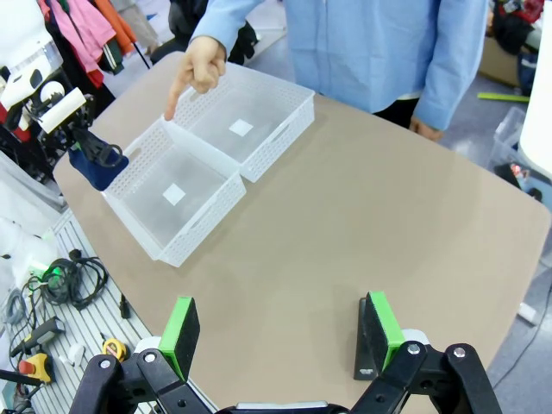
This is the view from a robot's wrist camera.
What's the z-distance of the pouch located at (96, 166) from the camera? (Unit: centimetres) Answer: ~45.0 cm
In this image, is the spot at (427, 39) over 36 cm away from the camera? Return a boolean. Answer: true
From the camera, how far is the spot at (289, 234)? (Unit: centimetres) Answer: ~52.5 cm
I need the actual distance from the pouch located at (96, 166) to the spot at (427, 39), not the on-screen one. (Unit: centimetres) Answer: ~63.6 cm
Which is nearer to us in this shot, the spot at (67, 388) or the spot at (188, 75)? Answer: the spot at (188, 75)
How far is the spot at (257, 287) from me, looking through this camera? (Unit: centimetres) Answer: ~49.5 cm
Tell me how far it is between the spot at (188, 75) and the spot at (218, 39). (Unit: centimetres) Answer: ~8.3 cm
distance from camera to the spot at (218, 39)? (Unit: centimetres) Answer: ~48.3 cm
